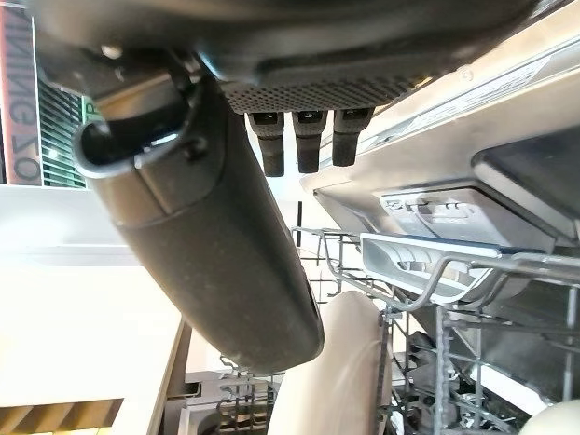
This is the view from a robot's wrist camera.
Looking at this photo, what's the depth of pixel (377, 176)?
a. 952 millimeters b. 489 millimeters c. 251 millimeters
c.
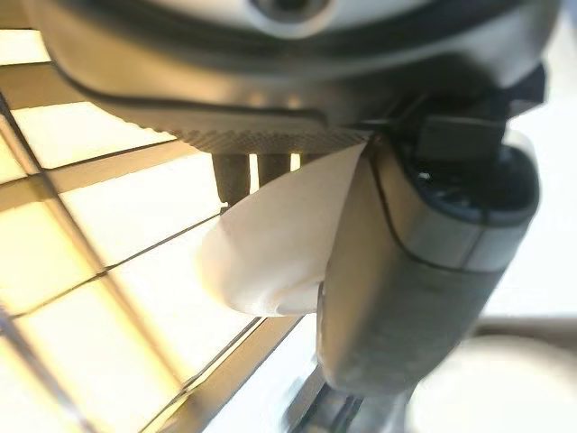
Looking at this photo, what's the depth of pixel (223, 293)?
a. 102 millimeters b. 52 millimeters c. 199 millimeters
a.
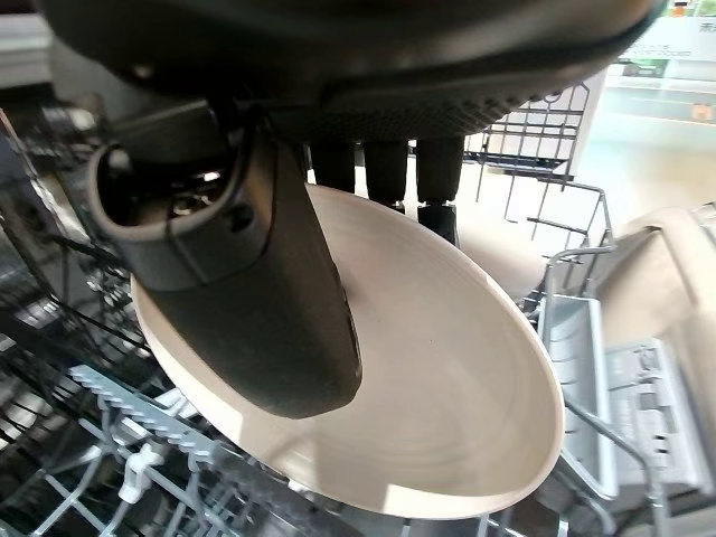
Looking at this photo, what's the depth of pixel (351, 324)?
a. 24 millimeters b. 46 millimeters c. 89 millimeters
c.
